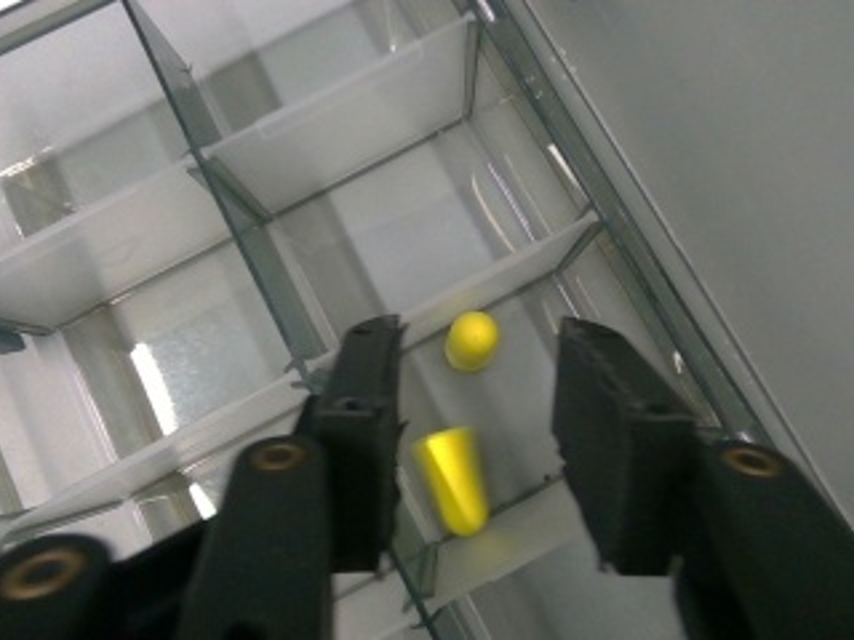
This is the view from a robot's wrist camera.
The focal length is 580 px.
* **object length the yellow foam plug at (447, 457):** 1 inch
